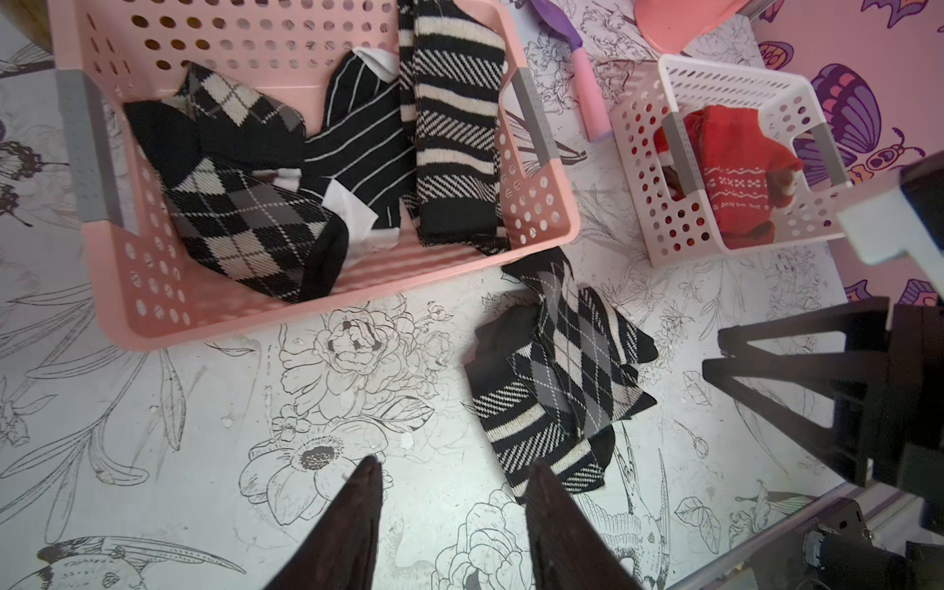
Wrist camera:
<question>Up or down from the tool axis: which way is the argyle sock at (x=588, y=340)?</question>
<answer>down</answer>
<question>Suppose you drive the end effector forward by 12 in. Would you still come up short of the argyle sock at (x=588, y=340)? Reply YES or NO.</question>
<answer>NO</answer>
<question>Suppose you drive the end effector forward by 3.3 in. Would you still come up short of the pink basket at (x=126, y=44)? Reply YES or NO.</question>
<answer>YES</answer>
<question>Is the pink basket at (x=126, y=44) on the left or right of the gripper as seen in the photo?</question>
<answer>left</answer>
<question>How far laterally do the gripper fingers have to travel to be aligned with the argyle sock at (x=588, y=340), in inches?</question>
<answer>right: 4.9 in</answer>
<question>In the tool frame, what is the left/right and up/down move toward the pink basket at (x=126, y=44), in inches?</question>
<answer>left: 8.5 in / up: 4.9 in</answer>
